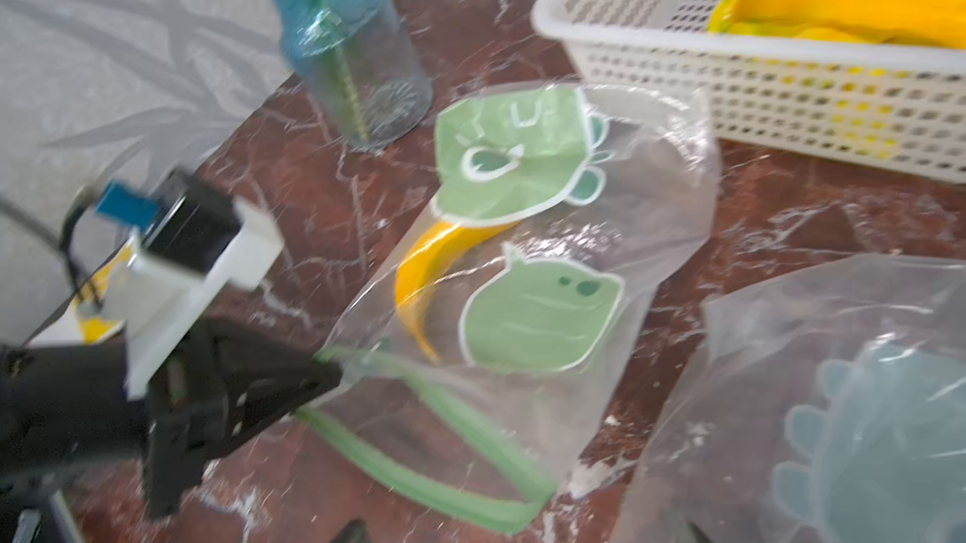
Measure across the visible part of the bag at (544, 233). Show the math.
Actual size ≈ 30.4 cm
Edges: (413, 498), (618, 86)
Apparent size = √((618 − 413)² + (498 − 86)²) = 460 px
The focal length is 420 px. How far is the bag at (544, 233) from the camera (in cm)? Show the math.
Depth = focal length × actual size / apparent size = 420 × 30.4 / 460 = 27.8 cm
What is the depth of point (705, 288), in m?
0.295
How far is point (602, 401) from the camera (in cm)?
27.2
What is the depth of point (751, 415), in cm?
24.8
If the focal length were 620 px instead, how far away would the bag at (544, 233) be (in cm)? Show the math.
Depth = focal length × actual size / apparent size = 620 × 30.4 / 460 = 41.0 cm
